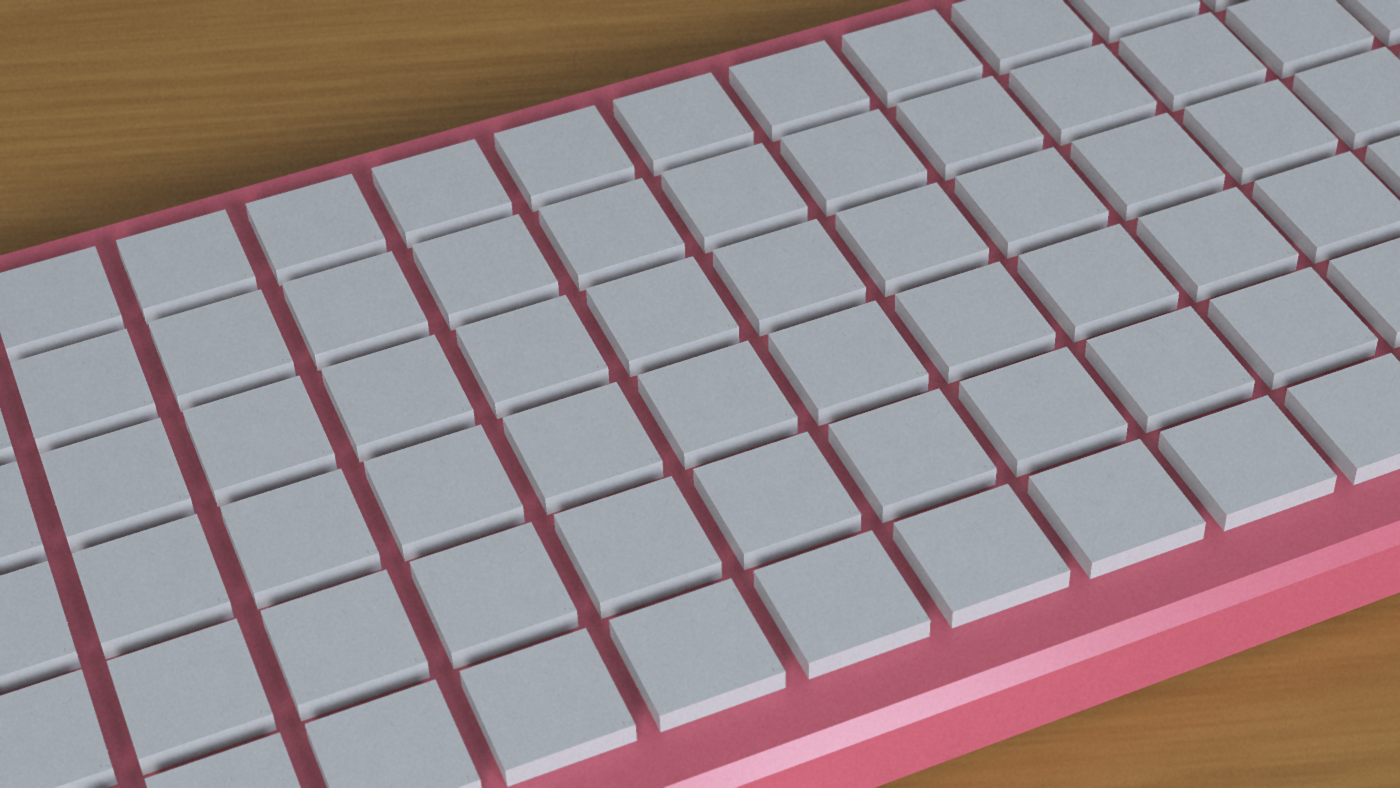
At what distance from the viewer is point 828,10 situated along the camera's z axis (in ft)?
1.35

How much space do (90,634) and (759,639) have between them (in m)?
0.08

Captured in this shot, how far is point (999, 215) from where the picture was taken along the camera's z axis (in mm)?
345

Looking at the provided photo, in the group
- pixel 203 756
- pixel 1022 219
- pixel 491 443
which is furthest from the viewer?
pixel 1022 219

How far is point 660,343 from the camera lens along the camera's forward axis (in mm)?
328

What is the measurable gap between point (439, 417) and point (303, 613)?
3.6 cm

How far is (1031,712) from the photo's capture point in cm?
29.6

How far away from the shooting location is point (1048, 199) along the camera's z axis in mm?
347

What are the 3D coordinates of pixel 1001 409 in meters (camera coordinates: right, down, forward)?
(0.039, 0.002, 0.317)

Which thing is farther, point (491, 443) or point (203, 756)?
point (491, 443)

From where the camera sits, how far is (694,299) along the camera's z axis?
0.33 metres

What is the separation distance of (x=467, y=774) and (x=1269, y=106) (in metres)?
0.16

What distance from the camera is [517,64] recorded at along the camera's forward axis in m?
0.40

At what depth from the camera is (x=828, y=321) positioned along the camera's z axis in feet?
1.08

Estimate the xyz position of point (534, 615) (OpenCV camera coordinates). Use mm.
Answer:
(-20, 27, 294)

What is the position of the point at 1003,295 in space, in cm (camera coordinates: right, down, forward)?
(4.1, -1.3, 33.2)

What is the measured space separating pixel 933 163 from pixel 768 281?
37 mm

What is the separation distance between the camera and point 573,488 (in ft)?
1.01

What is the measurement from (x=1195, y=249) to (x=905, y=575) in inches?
2.80

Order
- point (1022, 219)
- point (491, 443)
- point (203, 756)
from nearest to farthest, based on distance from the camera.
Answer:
point (203, 756) → point (491, 443) → point (1022, 219)

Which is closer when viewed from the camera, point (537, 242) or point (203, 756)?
point (203, 756)

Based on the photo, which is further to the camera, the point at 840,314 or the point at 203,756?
the point at 840,314

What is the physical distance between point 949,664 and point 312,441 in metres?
0.09
